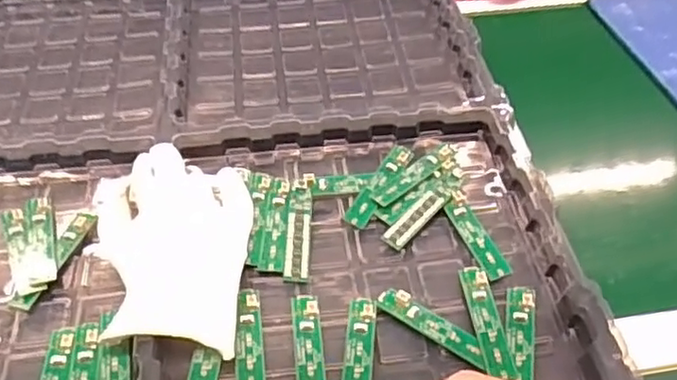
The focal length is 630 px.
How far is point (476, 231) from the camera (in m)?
0.456
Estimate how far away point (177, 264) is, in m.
0.414
